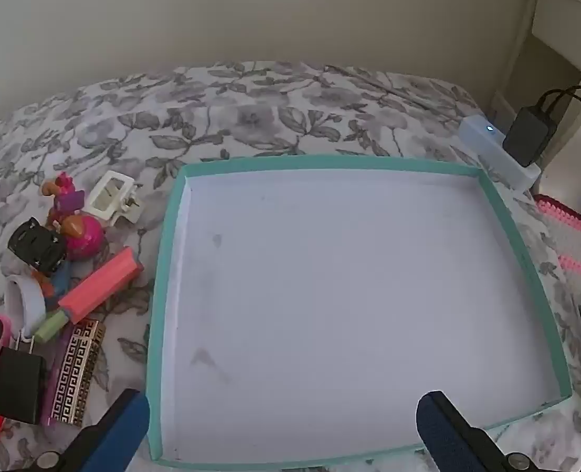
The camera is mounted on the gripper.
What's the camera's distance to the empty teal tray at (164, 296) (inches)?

Its depth is about 7.9 inches.

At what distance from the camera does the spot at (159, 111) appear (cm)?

36.2 centimeters, roughly.

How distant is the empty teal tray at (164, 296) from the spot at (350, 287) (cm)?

Roughly 13.1 centimeters in a straight line.

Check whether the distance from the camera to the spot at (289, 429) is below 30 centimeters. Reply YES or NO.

YES.

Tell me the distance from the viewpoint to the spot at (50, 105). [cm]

The camera is 46.6 centimeters from the spot at (50, 105).

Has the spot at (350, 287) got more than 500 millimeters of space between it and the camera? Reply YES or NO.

NO.

